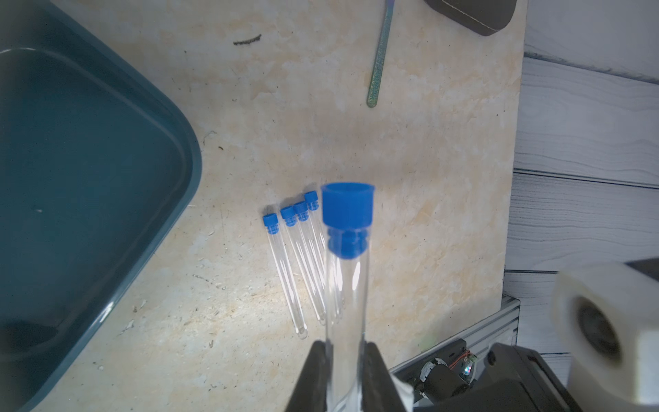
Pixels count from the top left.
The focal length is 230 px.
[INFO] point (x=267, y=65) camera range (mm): 242
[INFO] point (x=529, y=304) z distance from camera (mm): 573
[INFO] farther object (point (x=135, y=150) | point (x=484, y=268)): point (x=484, y=268)
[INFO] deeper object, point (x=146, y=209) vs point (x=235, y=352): point (x=235, y=352)
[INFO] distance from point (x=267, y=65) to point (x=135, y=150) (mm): 146
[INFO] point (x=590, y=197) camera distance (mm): 462
